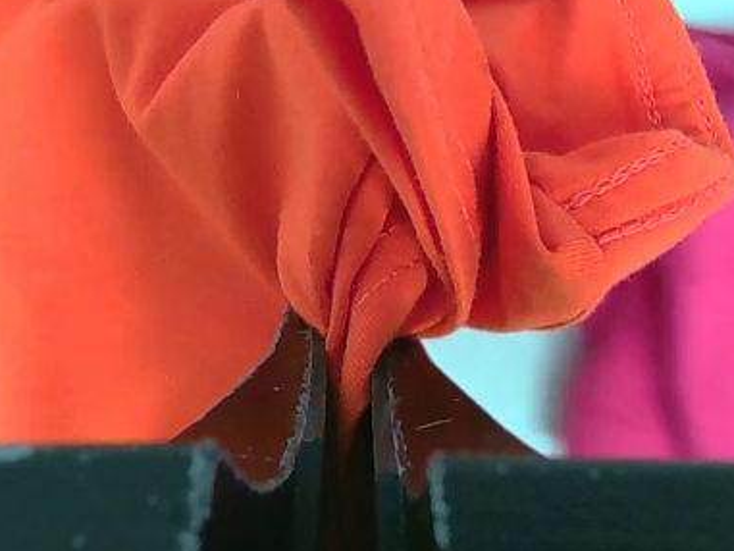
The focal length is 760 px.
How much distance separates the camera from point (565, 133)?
0.142m

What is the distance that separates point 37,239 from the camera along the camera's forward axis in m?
0.178

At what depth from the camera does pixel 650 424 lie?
10.19 inches

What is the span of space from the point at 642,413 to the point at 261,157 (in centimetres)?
17.6

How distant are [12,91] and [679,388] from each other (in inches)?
8.66

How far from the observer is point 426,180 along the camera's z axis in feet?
0.355

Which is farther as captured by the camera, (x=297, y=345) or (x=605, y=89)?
(x=605, y=89)

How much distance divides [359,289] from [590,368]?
17.1cm

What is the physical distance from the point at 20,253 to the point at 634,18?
147 millimetres

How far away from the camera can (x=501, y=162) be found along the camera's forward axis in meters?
0.123

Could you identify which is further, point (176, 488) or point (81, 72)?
point (81, 72)

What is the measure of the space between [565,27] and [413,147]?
0.054 m

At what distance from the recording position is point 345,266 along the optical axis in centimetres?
11.6

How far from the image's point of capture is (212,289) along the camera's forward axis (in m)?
0.171

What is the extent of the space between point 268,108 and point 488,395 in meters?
0.174

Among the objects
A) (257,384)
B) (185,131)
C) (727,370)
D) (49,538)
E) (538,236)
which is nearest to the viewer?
(49,538)

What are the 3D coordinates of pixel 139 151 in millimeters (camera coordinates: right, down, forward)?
(-52, -29, 169)

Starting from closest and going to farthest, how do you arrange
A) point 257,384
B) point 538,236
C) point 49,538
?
point 49,538
point 257,384
point 538,236

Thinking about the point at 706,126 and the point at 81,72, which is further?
the point at 81,72

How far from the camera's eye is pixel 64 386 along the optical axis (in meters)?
0.185

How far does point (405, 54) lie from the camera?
4.14 inches

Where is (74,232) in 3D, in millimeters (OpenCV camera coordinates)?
(-70, -11, 176)

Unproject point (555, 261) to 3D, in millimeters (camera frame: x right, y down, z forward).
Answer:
(29, -3, 119)
